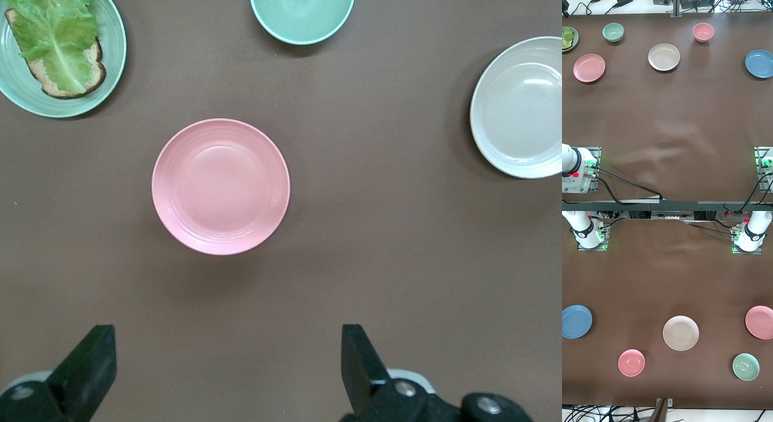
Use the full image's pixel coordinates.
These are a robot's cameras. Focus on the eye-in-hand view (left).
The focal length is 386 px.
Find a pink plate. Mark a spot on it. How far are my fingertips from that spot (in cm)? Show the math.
Where the fingertips would meet: at (229, 333), depth ≈ 16.4 cm
Pink plate: at (220, 185), depth ≈ 57.0 cm
Ahead = object depth - fingertip depth = 57.0 - 16.4 = 40.6 cm
Right of the fingertips ≈ -3.9 cm
Down from the fingertips ≈ -6.6 cm
Total distance = √(ahead² + right² + down²) = √(40.6² + (-3.9)² + (-6.6)²) = 41.3 cm
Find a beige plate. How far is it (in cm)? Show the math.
Position in the image: (525, 106)
Edge pixels: (519, 42), (519, 177)
Size in pixels = 177 - 42 = 135 px
Physical size ≈ 18.7 cm
Depth = focal length · physical size / size in pixels = 386 · 18.7 / 135 = 53.5 cm
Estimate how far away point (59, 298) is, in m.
0.597
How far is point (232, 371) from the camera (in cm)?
61.7
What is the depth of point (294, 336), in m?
0.608
